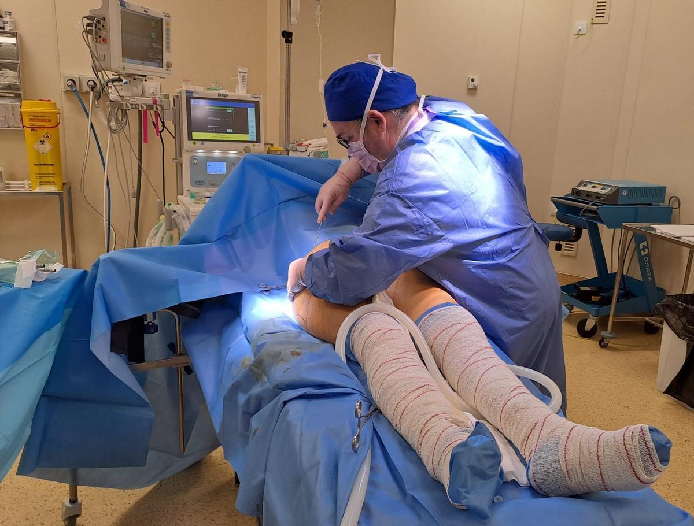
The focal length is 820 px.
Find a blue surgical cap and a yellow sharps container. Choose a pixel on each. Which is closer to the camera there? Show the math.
Blue surgical cap: pixel (360, 89), depth ≈ 186.2 cm
Yellow sharps container: pixel (43, 144), depth ≈ 318.3 cm
Comparison: 186.2 < 318.3
Closer to the camera: blue surgical cap
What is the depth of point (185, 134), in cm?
279.1
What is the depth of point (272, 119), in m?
4.04
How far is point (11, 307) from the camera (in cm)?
163.4
